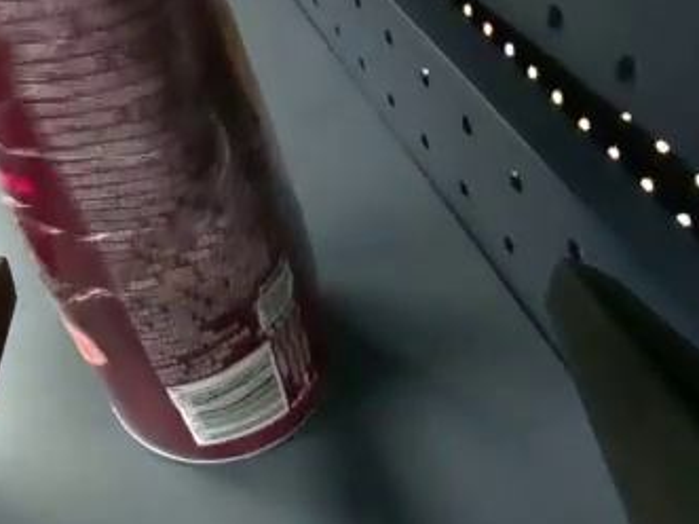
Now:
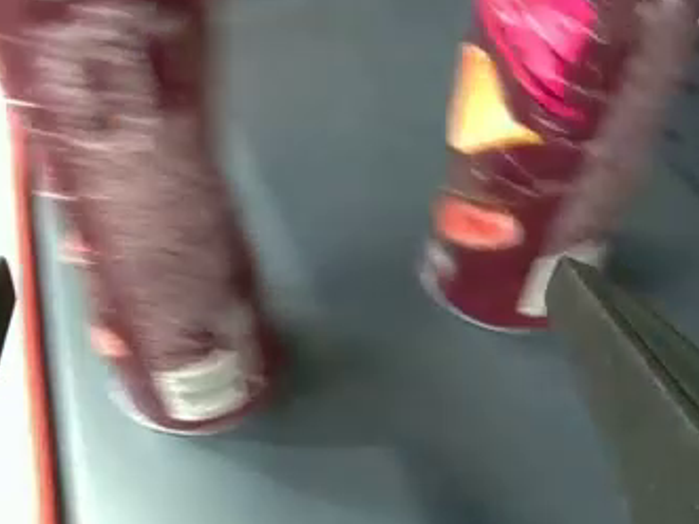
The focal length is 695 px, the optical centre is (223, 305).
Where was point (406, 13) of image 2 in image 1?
out of view
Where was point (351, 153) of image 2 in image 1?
hidden
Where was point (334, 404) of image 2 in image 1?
out of view
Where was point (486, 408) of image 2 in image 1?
out of view
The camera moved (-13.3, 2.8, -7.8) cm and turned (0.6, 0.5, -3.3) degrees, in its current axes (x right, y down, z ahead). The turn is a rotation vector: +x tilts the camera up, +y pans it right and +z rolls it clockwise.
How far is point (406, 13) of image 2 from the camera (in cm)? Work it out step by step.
Match in image 1: out of view, so can't triangulate
Depth ≈ 40.4 cm
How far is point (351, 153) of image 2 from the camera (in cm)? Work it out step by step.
Match in image 1: hidden, so can't triangulate
Depth ≈ 34.0 cm
